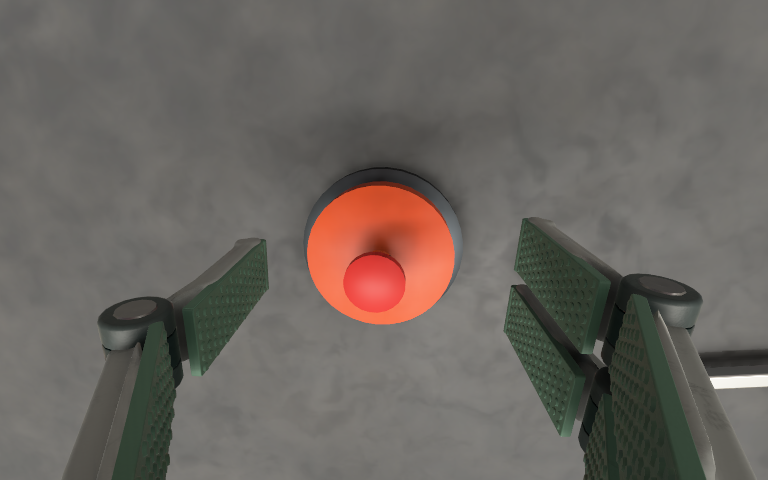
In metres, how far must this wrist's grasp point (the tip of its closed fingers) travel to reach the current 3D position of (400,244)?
0.08

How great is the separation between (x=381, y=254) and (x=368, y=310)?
3.5cm

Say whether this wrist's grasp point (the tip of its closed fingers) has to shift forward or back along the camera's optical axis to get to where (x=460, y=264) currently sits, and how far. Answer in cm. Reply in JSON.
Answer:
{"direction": "forward", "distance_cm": 11.7}

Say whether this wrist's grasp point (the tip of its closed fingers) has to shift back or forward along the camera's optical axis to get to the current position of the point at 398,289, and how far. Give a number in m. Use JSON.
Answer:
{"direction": "forward", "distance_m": 0.045}

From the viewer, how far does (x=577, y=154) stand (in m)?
0.26

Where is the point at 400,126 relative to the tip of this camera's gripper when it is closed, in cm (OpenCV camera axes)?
(0.9, -9.7, 8.9)

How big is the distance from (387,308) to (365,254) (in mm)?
34

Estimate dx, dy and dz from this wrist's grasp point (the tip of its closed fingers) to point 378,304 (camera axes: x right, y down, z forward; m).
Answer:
(-0.005, 0.017, 0.047)

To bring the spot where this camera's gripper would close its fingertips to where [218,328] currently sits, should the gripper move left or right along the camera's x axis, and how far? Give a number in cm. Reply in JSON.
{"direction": "left", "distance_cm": 6.2}

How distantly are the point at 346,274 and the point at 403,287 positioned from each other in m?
0.03

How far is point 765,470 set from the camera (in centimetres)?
32.9

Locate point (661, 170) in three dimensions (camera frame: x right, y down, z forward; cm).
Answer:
(18.7, -4.7, 26.1)

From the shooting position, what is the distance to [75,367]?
1.135 feet

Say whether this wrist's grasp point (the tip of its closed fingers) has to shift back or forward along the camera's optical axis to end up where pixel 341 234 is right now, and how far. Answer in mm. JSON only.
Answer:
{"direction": "forward", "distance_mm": 77}

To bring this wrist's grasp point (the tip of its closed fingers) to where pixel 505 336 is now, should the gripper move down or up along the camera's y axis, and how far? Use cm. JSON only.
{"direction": "down", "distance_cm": 5.7}

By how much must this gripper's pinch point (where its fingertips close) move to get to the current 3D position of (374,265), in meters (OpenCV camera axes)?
(-0.008, -0.006, 0.041)

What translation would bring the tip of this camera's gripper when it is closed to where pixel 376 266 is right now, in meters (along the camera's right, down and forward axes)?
(-0.007, -0.005, 0.041)

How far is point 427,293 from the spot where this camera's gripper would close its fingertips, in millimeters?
94

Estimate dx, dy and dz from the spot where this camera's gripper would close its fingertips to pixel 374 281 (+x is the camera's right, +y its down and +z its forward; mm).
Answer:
(-8, 3, 41)

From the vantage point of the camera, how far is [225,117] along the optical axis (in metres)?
0.27
